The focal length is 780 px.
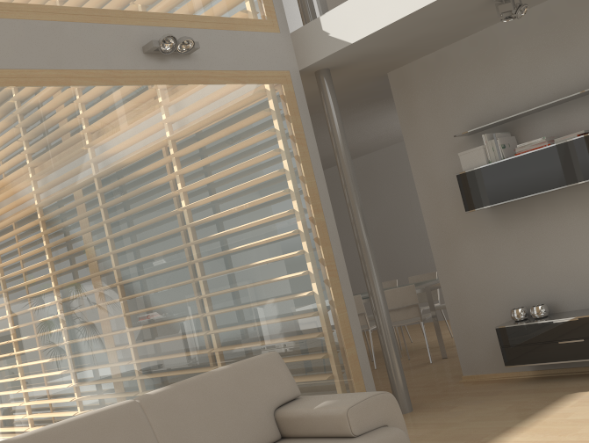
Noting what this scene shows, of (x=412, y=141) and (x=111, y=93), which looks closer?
(x=111, y=93)

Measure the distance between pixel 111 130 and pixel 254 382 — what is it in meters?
1.80

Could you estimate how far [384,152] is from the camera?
11771mm

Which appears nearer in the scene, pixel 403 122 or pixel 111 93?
pixel 111 93

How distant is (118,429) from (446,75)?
3.98 metres

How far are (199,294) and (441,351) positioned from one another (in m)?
3.77

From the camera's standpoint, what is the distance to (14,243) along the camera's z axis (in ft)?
13.9

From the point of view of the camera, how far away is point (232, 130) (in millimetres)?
5373

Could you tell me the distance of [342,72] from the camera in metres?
6.29

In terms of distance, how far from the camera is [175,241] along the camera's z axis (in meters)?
4.90

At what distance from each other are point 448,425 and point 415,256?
21.5 ft

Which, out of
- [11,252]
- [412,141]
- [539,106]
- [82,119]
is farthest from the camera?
[412,141]

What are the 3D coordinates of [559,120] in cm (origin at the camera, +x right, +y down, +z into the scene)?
(193, -73, 557)

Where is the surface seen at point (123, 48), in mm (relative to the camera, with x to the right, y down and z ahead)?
(-1077, -1088, 4924)

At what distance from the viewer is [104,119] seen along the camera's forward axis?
4744 mm

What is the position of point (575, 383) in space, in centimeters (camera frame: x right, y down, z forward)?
(198, 114, 544)

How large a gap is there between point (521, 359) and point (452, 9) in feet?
8.53

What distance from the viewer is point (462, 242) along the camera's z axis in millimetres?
6350

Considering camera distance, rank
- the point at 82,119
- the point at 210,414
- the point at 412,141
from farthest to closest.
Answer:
the point at 412,141 > the point at 82,119 > the point at 210,414

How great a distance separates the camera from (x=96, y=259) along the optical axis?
4.54 metres

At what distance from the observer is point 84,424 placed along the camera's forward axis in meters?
3.46

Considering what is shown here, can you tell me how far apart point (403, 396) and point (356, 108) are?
3.28 m

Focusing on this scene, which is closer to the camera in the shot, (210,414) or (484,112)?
(210,414)
